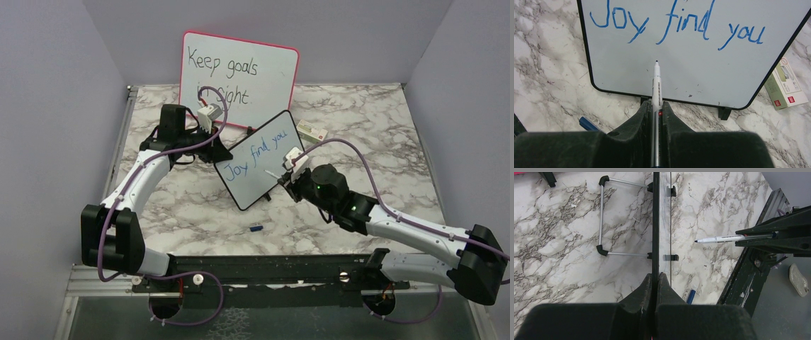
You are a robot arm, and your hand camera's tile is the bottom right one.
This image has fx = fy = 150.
1. How far is the marker at [721, 238] from me, looking through this camera in millimetres? No need to be exact. Number only.
227
2. From where the camera stands, is the point at [755, 239] or the point at [645, 247] closer?
point at [755, 239]
3. Is the point at [539, 275] out past 100 mm from the camera?
Yes.
4. Depth estimate for the point at [533, 183], please. (in millimetres) No need to be exact. Number only.
250
5. Out of the point at [754, 321] and the point at [580, 317], which one is the farther away?
point at [754, 321]
6. depth of the point at [740, 211]
(in millimetres) No need to be exact. Number only.
517
7. how far is it the point at [539, 275] to the marker at [721, 238]
(in millimetres) No need to be exact. Number only.
290
